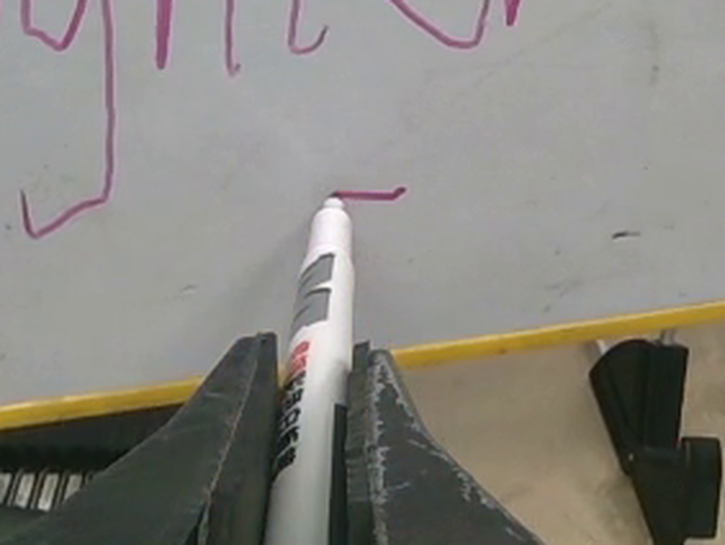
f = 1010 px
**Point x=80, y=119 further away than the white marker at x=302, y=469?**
yes

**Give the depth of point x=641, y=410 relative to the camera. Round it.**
~33cm

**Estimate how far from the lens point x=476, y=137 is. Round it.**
~21cm

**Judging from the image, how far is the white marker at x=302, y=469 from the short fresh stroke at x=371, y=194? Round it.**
~10cm

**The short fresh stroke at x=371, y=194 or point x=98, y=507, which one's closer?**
point x=98, y=507

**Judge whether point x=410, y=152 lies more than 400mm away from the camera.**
no

